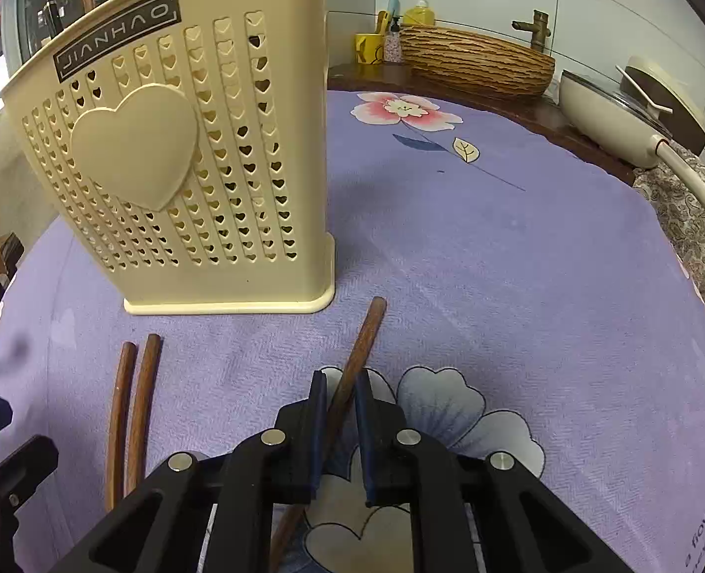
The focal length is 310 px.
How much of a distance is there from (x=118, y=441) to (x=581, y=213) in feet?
1.236

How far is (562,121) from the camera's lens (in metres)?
0.495

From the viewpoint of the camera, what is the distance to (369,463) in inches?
2.80

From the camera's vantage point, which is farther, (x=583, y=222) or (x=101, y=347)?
(x=583, y=222)

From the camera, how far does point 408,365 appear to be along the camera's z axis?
5.31 inches

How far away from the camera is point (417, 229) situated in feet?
0.646

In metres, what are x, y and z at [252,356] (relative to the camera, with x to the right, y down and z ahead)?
(-0.048, 0.033, 0.136)

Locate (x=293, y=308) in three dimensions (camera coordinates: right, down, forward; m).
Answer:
(-0.029, 0.011, 0.150)

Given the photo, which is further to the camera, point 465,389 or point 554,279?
point 554,279

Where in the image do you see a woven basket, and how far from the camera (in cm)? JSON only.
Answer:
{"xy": [476, 62], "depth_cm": 44.0}

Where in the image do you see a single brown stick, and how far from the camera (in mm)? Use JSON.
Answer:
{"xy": [361, 344], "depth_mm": 140}

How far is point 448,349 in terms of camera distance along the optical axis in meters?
0.140

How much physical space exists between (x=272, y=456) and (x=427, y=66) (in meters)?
0.710

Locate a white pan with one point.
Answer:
[635,125]

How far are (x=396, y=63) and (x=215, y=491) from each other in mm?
1013

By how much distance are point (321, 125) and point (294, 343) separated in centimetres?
9.7

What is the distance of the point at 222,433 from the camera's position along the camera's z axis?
111 mm

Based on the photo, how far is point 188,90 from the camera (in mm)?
66

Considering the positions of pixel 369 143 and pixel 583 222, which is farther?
pixel 369 143

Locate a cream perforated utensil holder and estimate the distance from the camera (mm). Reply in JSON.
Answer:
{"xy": [184, 174], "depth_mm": 89}

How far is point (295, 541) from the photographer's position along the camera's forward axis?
8.4cm
